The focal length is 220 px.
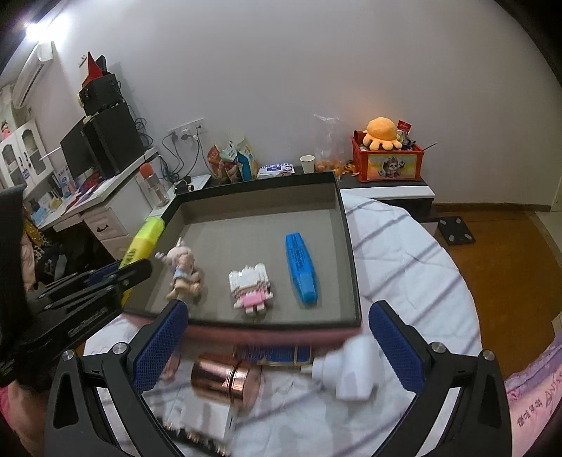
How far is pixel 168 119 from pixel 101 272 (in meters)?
1.224

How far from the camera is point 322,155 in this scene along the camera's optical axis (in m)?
1.021

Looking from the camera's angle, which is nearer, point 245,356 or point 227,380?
point 227,380

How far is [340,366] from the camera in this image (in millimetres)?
142

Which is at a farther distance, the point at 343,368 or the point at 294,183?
the point at 294,183

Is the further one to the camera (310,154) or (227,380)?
(310,154)

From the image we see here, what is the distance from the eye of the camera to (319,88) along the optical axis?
84.0cm

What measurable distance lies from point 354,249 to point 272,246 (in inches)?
4.37

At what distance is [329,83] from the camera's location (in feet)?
2.677

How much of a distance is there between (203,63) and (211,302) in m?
1.141

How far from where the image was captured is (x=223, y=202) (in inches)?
14.31

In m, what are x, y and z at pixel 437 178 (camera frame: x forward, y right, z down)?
(1.061, 1.016, -0.397)

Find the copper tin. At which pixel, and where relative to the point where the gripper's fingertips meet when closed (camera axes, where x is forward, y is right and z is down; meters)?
(224, 376), offset (0.022, -0.045, 0.076)

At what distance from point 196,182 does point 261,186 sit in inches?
39.35

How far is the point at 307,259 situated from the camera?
0.253 m

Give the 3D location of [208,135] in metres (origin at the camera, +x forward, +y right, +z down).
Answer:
(1.073, -0.385, -0.594)

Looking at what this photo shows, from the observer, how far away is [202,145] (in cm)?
111.7

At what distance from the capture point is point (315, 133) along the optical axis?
100.5 centimetres
